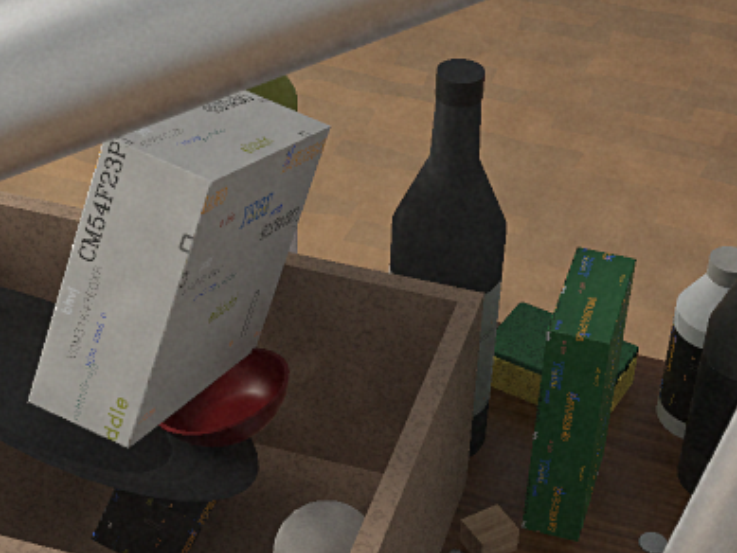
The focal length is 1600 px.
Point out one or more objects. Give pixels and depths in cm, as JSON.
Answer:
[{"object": "box", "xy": [576, 391], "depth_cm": 100.3}, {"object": "block", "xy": [489, 535], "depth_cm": 105.7}, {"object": "ball", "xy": [315, 550], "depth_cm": 98.5}, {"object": "bowl", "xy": [233, 402], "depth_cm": 104.0}]

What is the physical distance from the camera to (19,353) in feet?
3.348

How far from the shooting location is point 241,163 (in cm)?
86.1

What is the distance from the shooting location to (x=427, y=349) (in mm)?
1044

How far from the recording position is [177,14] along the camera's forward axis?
0.397 metres

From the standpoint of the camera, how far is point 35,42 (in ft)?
1.321

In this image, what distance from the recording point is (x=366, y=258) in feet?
7.880

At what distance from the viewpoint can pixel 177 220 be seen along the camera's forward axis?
2.710ft

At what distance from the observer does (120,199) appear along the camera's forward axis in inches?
32.77
